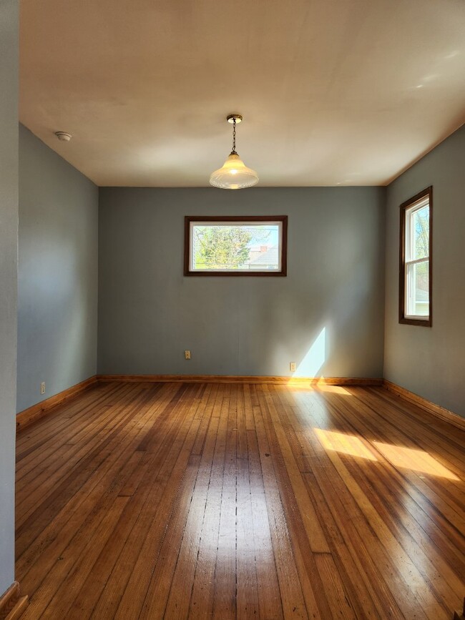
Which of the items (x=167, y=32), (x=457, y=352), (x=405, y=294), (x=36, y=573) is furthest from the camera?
(x=405, y=294)

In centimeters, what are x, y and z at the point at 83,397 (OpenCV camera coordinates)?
(-189, 110, 479)

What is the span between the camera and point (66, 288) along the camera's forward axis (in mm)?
4727

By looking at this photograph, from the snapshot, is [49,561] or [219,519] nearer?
[49,561]

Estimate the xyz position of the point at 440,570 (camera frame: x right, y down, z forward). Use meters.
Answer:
(0.88, 1.11, 1.61)

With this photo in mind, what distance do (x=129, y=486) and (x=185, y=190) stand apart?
4.50m

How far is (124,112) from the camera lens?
346 cm

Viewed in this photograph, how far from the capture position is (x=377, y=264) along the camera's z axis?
18.6 feet

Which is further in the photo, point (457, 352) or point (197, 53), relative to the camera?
point (457, 352)

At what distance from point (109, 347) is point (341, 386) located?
3.53 meters

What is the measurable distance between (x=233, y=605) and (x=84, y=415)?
297 cm

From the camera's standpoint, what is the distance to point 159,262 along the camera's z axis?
578cm

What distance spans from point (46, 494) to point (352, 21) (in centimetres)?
342

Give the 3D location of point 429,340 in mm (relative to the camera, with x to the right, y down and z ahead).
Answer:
(2238, 349, 4293)

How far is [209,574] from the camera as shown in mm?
1569

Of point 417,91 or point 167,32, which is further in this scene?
point 417,91

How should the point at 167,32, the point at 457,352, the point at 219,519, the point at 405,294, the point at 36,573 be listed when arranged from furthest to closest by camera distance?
the point at 405,294
the point at 457,352
the point at 167,32
the point at 219,519
the point at 36,573

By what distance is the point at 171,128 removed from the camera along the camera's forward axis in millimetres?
3766

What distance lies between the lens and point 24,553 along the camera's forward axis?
1692 millimetres

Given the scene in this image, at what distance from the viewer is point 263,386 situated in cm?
551

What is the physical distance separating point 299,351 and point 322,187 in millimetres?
2490

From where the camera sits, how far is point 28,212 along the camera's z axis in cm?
384

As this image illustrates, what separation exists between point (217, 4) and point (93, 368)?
188 inches
